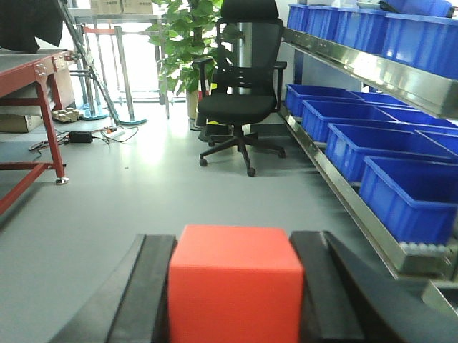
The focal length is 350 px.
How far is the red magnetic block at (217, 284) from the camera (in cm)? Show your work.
Physical size ≈ 3.2 cm
Endpoints: (169, 284), (303, 284)
Size in the image = 303 - 169 = 134 px
Depth = focal length · physical size / size in the image = 350 · 3.2 / 134 = 8.4 cm
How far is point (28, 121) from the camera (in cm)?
319.5
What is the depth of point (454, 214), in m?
1.11
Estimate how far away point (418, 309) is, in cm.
7.1
